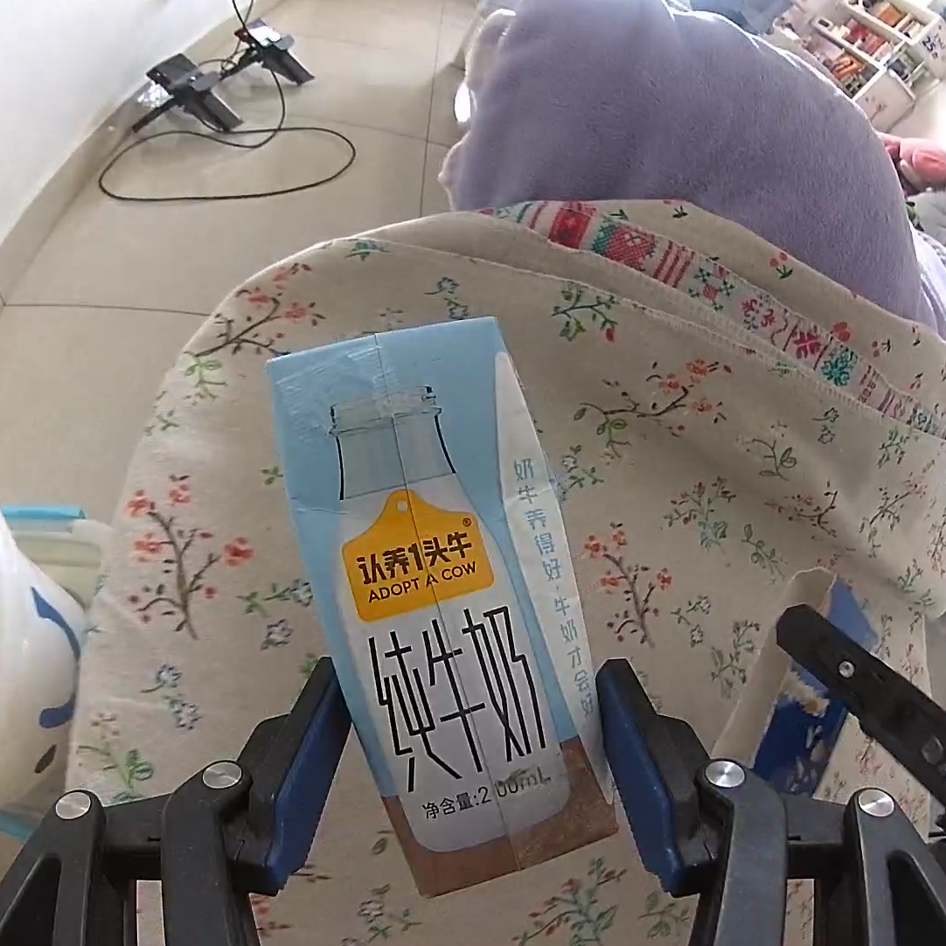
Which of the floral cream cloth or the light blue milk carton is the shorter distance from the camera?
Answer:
The light blue milk carton
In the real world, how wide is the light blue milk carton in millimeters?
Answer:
Around 49 millimetres
